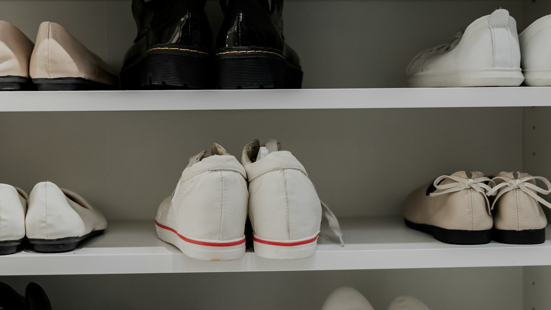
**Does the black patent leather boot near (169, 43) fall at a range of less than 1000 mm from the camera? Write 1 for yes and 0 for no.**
1

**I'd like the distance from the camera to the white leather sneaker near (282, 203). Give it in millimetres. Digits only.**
553

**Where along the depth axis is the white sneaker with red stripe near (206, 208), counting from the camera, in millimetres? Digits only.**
546

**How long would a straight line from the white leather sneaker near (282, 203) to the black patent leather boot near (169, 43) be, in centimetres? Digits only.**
21.9

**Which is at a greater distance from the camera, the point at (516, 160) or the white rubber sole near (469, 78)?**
point at (516, 160)

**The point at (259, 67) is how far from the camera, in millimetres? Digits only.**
591

